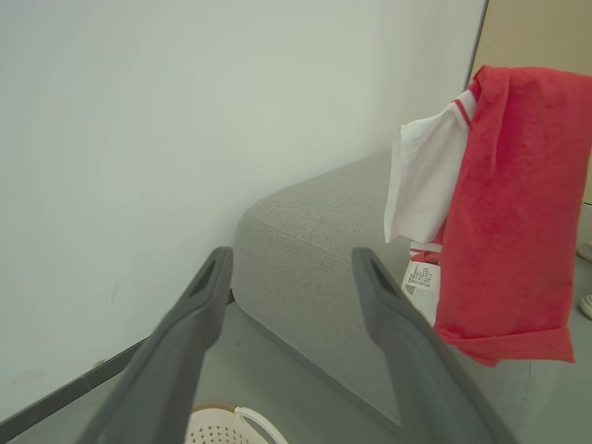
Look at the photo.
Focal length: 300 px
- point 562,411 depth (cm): 55.6
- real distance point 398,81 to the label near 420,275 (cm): 100.1
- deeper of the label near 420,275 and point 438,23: point 438,23
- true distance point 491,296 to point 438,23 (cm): 125.1
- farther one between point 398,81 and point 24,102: point 398,81
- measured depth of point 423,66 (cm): 115.1
